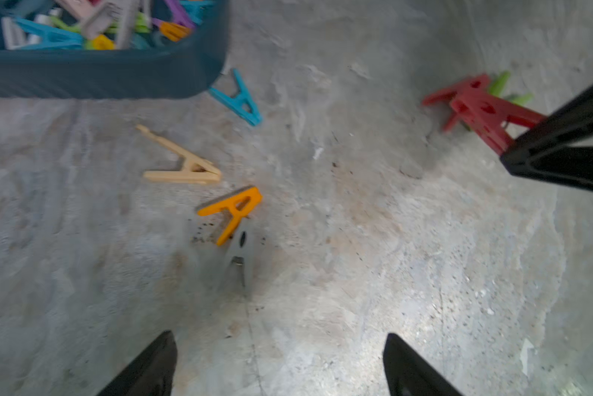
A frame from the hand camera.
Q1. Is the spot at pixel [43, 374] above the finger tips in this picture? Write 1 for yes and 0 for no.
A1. 0

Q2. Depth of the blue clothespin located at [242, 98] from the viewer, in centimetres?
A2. 20.5 centimeters

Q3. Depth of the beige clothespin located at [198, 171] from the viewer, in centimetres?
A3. 19.9 centimeters

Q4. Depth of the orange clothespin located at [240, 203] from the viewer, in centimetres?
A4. 19.6 centimeters

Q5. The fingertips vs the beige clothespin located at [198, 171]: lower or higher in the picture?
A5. Lower

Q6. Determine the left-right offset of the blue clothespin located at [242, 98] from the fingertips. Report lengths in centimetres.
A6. Left: 3.0 centimeters

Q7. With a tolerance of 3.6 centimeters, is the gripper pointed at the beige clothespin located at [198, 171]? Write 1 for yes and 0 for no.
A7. 0

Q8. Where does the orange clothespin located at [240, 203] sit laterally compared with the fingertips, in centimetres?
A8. Left: 3.0 centimeters

